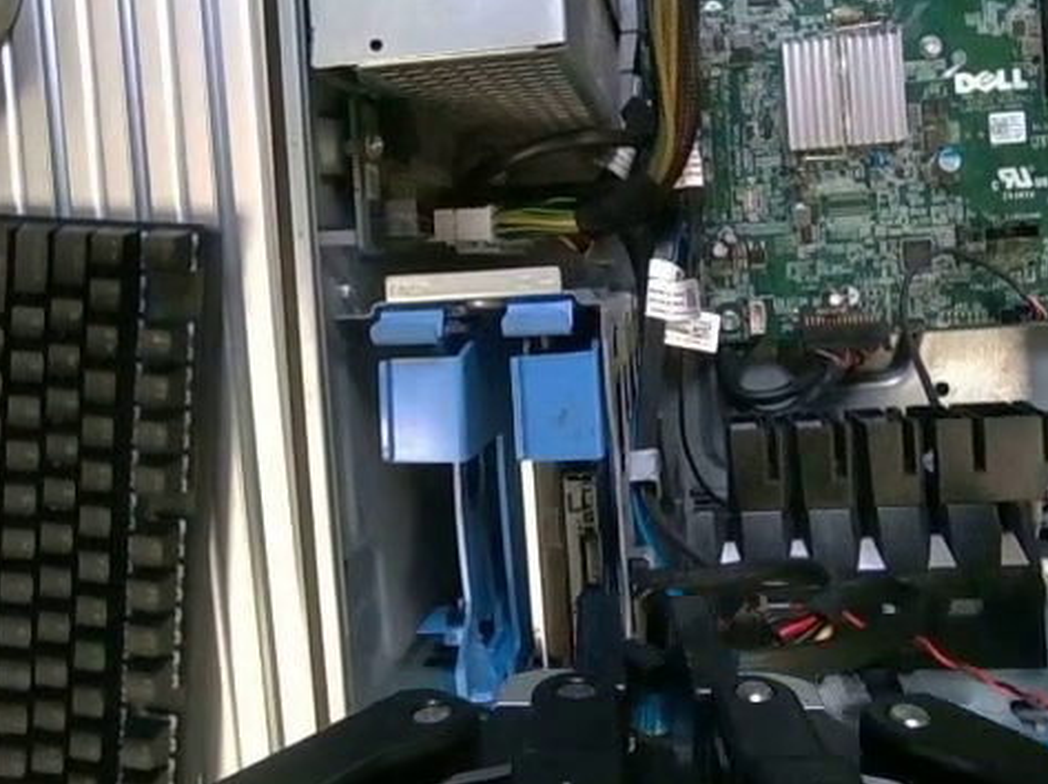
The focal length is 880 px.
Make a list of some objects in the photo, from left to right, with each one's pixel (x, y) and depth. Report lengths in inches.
1. black cable bundle: [805, 388], 12.6 in
2. silver heat sink: [847, 87], 12.6 in

